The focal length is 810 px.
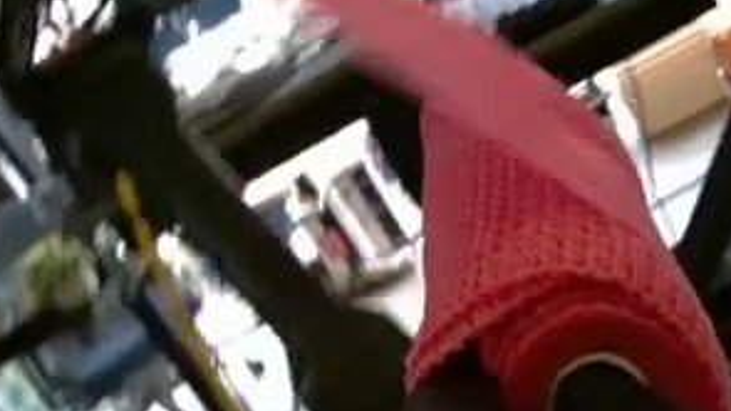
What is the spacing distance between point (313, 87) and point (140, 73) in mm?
314

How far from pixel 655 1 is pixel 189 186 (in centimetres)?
50.6

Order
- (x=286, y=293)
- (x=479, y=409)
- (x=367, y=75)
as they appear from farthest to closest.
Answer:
(x=367, y=75) > (x=286, y=293) > (x=479, y=409)

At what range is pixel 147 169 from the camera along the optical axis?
0.506 meters

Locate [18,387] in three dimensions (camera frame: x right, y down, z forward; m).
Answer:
(-1.296, 0.687, 3.079)

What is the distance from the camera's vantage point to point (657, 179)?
272.9 centimetres

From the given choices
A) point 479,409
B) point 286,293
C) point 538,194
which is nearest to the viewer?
point 479,409

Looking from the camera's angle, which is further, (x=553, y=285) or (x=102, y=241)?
(x=102, y=241)

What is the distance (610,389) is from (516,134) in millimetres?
52

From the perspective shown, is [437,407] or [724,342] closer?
[437,407]

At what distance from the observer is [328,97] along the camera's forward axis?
0.816m

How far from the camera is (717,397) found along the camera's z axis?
8.9 centimetres

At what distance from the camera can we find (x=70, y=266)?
179.4 centimetres

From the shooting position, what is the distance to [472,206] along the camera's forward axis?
0.111m

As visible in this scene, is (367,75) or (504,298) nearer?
(504,298)

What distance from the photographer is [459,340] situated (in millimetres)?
91

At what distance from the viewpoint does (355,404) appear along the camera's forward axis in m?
0.470

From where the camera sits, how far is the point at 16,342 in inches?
70.72

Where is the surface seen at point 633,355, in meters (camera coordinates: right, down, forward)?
(0.030, 0.017, 0.087)

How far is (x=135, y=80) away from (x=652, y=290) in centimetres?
46.9

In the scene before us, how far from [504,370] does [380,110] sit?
0.745 m

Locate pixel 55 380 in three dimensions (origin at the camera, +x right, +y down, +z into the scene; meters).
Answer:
(-1.064, 0.606, 2.828)
